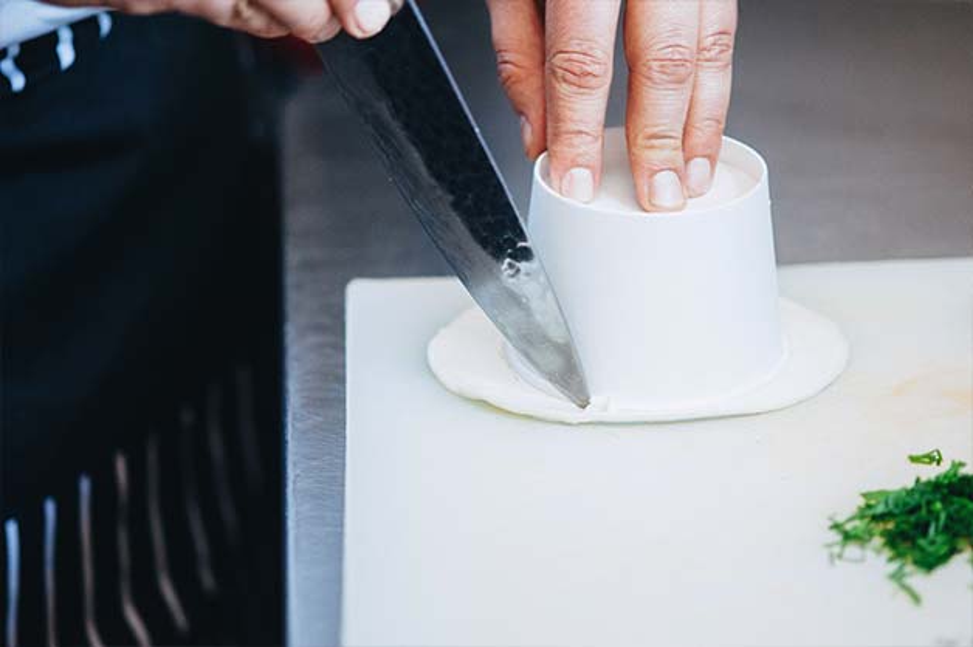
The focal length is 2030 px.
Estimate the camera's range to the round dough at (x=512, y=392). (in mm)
652 millimeters

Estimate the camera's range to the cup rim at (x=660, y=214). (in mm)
622 millimeters

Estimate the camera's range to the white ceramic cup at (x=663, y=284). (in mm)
623 millimeters

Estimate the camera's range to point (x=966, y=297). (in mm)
698 millimeters

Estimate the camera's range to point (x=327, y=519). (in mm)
629 millimeters

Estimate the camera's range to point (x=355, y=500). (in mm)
618 millimeters

